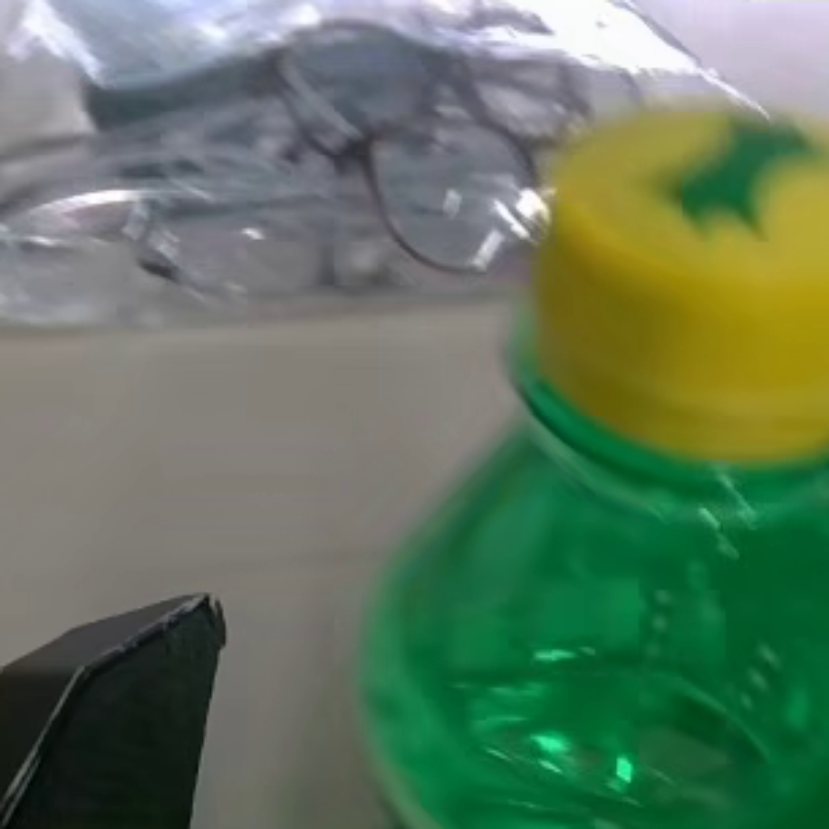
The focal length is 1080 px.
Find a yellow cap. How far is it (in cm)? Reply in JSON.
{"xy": [735, 254], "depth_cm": 7.1}
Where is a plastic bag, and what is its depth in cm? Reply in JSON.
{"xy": [319, 112], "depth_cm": 36.8}
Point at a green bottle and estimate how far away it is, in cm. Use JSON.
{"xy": [716, 308], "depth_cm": 7.0}
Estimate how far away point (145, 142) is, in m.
0.363
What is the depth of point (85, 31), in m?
0.390
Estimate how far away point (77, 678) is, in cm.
7.3
